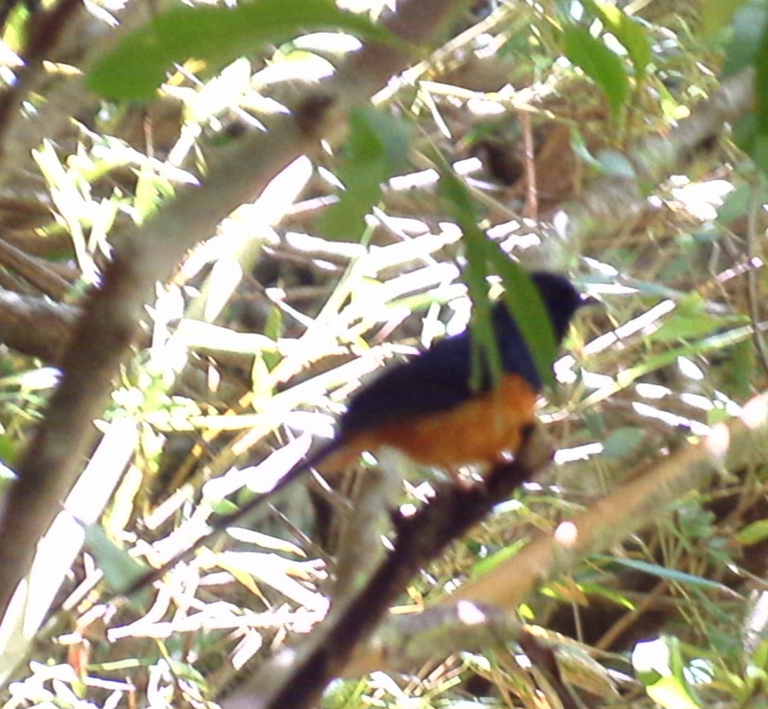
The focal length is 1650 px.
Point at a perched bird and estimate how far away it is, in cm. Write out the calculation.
Position in the image: (438, 403)
Opposite edges: (125, 591), (583, 302)
Size in pixels = √((583 − 125)² + (591 − 302)²) = 542 px
Real size ≈ 24.0 cm
Depth = focal length × real size ÷ size in pixels = 1650 × 24.0 ÷ 542 = 73.1 cm
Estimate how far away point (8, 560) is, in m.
0.435
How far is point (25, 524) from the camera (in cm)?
43.2
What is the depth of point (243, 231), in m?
0.769
